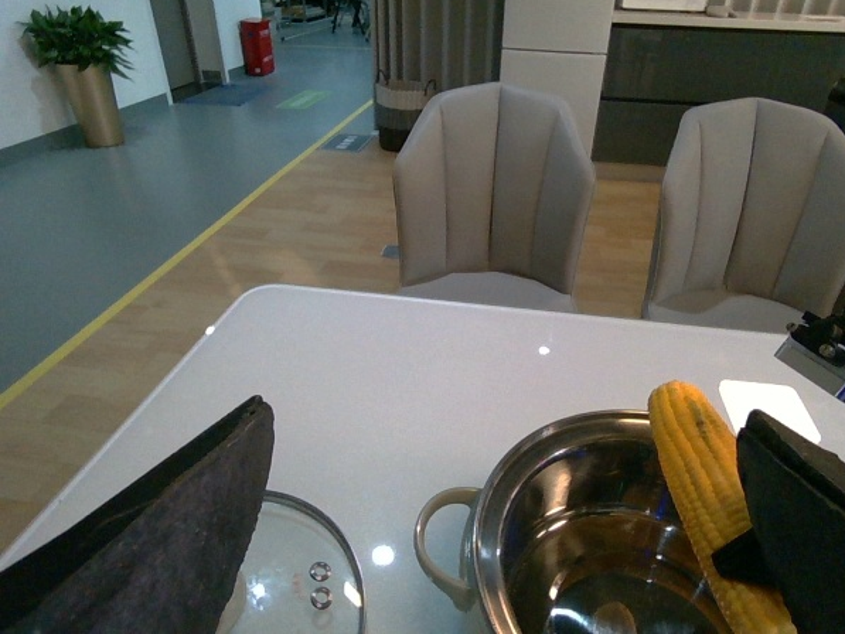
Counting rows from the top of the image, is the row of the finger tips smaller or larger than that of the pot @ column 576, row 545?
Smaller.

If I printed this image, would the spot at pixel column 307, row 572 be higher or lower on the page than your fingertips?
Lower.

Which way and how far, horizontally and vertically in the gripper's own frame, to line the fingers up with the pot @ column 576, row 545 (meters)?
0.083 m right, 0.291 m down.

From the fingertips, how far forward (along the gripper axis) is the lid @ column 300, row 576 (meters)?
Roughly 0.209 m.

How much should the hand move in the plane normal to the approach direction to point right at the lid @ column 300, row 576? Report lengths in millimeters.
132 mm left, 354 mm down.

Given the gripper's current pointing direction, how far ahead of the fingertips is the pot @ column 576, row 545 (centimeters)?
Roughly 19.1 cm.

